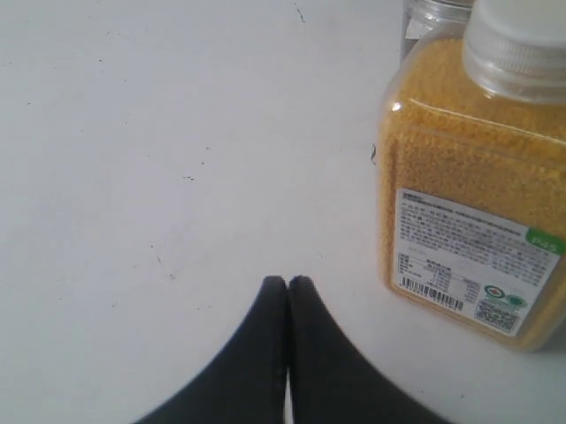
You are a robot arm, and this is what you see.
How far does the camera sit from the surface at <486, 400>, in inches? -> 7.7 inches or so.
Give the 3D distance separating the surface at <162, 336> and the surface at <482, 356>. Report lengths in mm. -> It's about 164 millimeters.
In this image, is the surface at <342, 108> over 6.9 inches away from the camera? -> yes
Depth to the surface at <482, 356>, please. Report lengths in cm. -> Close to 20.7 centimeters.
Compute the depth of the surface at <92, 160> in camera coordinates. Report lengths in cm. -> It's 35.0 centimeters away.
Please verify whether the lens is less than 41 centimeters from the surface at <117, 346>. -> yes
